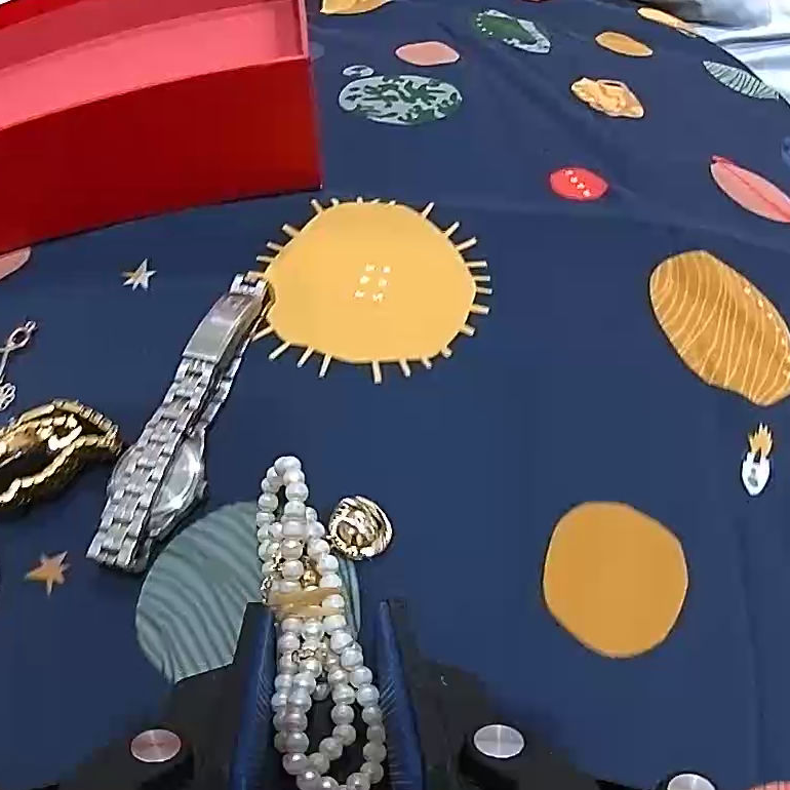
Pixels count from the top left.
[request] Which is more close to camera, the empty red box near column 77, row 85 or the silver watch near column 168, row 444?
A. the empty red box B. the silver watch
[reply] B.
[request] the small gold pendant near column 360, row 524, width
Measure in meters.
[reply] 0.015 meters
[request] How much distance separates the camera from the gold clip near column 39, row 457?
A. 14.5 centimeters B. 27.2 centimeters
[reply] A.
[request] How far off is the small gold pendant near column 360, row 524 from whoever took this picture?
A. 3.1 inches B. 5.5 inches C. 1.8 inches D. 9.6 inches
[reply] B.
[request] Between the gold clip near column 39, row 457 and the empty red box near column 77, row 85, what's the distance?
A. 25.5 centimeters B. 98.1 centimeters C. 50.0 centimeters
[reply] A.
